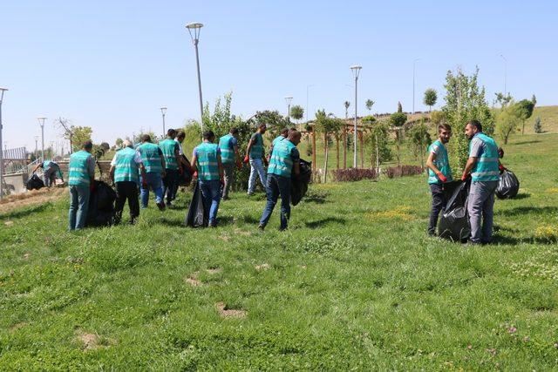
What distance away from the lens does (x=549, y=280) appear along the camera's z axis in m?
5.31

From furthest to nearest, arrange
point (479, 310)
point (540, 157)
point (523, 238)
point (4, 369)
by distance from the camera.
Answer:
point (540, 157) → point (523, 238) → point (479, 310) → point (4, 369)

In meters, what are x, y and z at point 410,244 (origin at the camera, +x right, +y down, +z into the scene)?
(1.93, 0.86, 7.24)

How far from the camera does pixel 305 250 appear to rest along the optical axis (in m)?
7.13

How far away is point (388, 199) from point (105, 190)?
704cm

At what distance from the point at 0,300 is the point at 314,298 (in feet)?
11.5

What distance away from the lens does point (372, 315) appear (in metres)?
4.71

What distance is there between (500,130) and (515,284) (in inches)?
1672

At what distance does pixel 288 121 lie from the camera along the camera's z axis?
623 inches

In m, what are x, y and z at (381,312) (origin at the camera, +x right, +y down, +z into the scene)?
(0.99, 1.22, 4.77)

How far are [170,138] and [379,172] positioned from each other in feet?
44.6

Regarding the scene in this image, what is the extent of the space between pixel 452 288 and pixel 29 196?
16.5m

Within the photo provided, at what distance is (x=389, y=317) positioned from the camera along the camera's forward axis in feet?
15.3

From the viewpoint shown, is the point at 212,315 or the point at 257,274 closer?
the point at 212,315

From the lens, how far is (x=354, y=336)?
4.29 meters

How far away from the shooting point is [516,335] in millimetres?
4121

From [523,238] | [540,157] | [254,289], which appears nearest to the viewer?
[254,289]

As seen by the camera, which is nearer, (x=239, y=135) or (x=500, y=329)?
(x=500, y=329)

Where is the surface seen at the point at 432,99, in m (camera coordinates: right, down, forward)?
(22.00, -12.34, 70.56)

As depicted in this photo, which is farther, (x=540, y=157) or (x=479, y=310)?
(x=540, y=157)

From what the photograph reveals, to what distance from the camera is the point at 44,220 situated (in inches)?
411

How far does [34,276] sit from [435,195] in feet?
19.1

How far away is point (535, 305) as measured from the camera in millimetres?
4812
